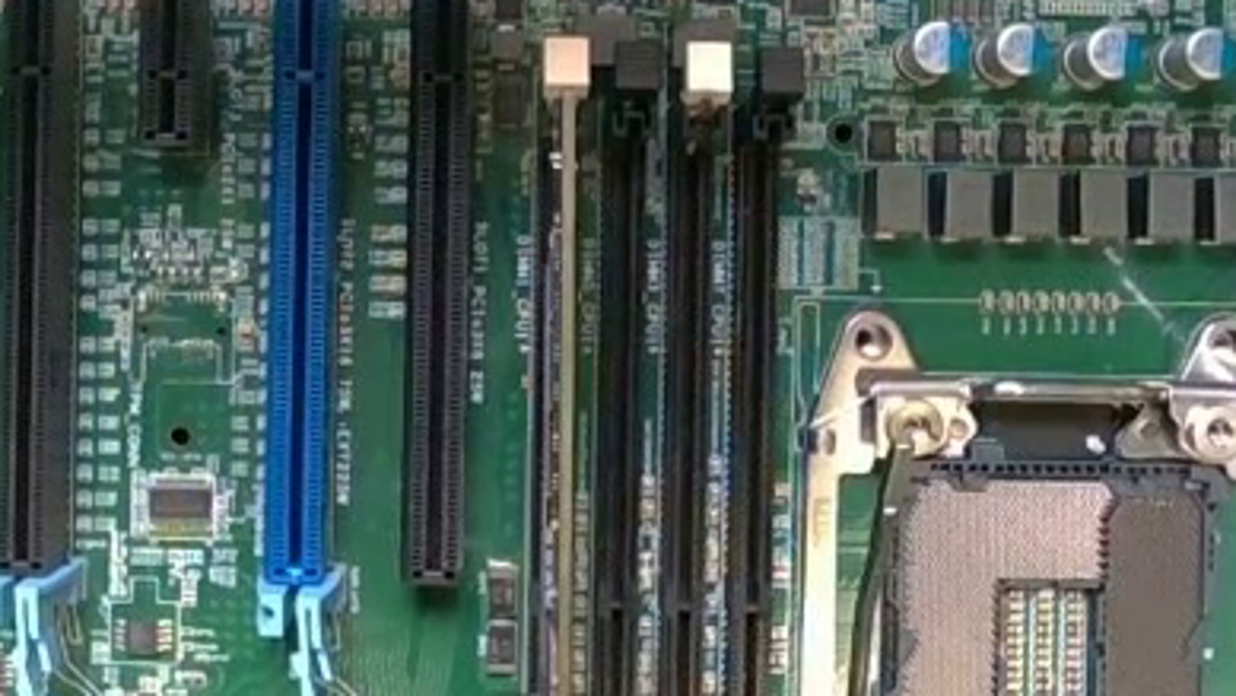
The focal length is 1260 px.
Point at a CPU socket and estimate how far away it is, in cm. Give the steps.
Position in the image: (1034, 592)
Endpoints: (881, 641), (1198, 657)
Size in the image = √((1198 - 881)² + (657 - 641)²) = 317 px
Physical size ≈ 5.0 cm
Distance from the camera = focal length · physical size / size in the image = 1260 · 5.0 / 317 = 19.9 cm
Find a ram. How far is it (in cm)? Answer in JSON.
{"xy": [551, 440], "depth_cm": 19.4}
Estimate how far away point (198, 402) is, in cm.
19.6
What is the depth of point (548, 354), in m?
0.195
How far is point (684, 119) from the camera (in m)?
0.184
